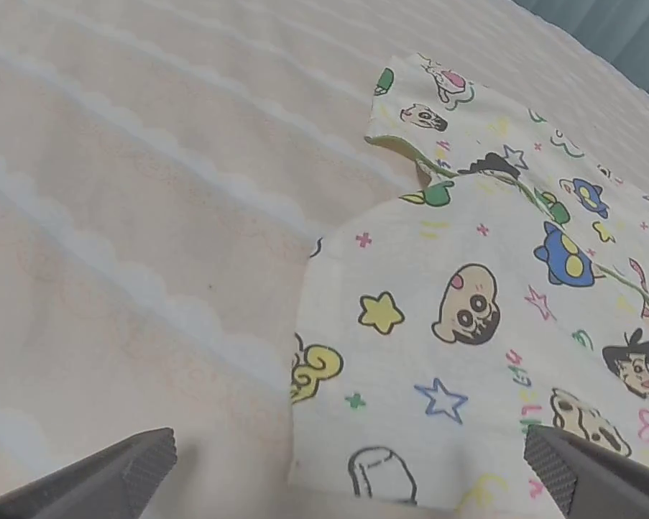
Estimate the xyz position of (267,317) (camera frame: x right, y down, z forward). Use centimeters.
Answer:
(-2.5, 2.5, 15.8)

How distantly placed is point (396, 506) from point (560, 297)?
16.1 cm

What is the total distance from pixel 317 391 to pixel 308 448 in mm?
23

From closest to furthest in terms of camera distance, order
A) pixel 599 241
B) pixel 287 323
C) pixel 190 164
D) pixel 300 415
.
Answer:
pixel 300 415, pixel 287 323, pixel 190 164, pixel 599 241

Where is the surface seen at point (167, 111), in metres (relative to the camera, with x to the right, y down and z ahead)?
(-0.099, -0.091, 0.214)

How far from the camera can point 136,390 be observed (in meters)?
0.127

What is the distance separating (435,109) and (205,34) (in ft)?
0.694

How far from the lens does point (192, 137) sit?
0.678ft

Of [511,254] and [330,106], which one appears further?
[330,106]

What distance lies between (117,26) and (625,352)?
46.1 cm

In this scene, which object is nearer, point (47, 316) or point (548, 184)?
point (47, 316)

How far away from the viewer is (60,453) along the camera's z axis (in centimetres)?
10.7

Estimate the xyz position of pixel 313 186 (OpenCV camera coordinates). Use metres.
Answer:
(-0.006, -0.042, 0.211)

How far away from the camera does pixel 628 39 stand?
1048 millimetres

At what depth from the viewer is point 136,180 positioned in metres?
0.179

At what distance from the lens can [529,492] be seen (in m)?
0.140

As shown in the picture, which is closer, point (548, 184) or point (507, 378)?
point (507, 378)

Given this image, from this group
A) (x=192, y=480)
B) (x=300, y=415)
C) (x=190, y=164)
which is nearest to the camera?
(x=192, y=480)

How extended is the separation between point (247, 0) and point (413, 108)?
225 millimetres

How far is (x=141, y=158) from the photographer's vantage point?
0.188 meters

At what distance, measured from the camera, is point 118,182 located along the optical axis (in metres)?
0.175

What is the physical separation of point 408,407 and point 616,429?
0.422 ft

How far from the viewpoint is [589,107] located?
503 millimetres
